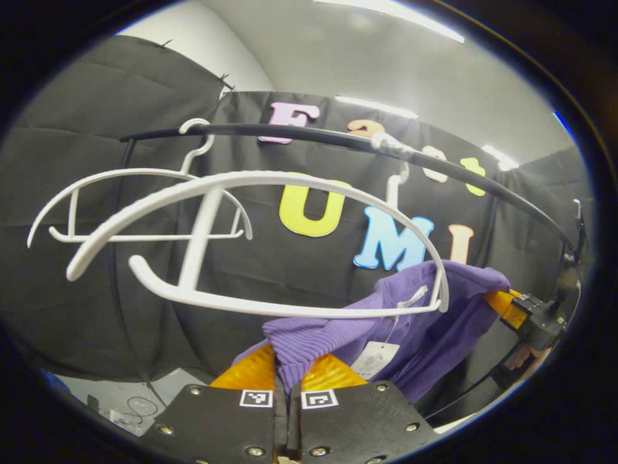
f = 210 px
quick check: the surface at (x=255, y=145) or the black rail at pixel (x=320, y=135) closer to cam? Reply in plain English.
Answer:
Checking the surface at (x=255, y=145) against the black rail at pixel (x=320, y=135), the one with less depth is the black rail at pixel (x=320, y=135).
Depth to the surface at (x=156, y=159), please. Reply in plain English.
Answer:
The camera is separated from the surface at (x=156, y=159) by 692 mm.
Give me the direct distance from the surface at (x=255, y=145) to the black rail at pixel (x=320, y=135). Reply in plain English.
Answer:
The distance separating the surface at (x=255, y=145) and the black rail at pixel (x=320, y=135) is roughly 901 mm.
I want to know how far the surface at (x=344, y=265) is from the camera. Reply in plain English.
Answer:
The surface at (x=344, y=265) lies at roughly 870 mm from the camera.
